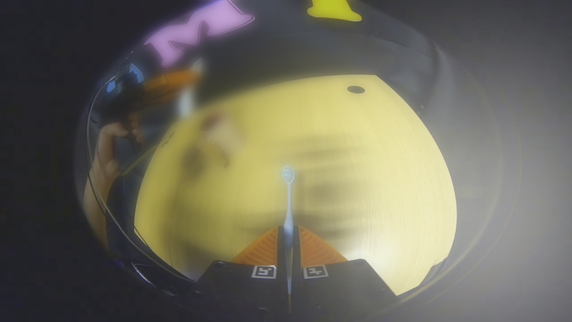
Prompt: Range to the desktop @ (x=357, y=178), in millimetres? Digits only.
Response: 229

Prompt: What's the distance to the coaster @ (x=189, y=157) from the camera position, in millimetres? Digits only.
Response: 400

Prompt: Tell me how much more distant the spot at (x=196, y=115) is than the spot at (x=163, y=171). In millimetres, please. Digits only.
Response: 140

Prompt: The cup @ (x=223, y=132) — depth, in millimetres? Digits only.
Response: 280

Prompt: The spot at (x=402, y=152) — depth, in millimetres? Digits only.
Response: 223

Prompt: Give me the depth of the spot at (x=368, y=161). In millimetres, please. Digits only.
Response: 239

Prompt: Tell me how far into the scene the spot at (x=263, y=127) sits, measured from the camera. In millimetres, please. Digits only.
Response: 363

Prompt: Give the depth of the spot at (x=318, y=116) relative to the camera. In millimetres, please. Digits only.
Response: 331

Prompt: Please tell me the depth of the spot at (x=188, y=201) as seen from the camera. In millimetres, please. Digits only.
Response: 310

